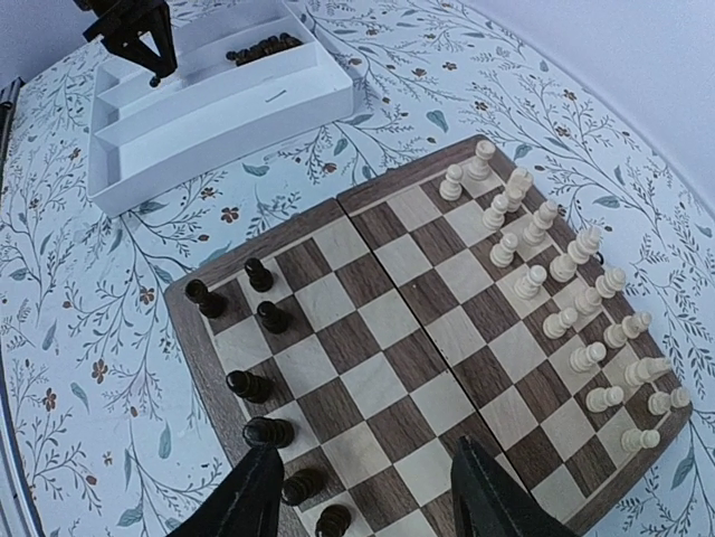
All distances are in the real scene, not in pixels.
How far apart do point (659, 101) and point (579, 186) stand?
0.599 feet

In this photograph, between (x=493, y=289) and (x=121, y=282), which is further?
(x=121, y=282)

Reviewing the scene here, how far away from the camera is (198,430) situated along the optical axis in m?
0.227

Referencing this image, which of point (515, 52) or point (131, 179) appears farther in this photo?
point (515, 52)

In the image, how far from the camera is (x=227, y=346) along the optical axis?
0.228 metres

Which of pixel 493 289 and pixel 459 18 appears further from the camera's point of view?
pixel 459 18

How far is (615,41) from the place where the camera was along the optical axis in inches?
12.74

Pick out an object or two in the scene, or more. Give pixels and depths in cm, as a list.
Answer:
- board (369, 324): 23.2 cm

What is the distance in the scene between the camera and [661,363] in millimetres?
174

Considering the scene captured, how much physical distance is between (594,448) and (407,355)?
138 mm

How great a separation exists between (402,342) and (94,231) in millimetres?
300

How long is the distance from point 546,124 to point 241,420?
14.94 inches

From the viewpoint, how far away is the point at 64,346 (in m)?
0.253

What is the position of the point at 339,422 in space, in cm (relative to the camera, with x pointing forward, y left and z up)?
(20.6, 1.2, -9.0)

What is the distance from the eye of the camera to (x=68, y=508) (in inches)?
7.62

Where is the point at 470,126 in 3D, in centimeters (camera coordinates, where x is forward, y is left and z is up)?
(34.0, -10.7, 13.3)

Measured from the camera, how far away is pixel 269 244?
0.259 metres

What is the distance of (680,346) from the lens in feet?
0.774
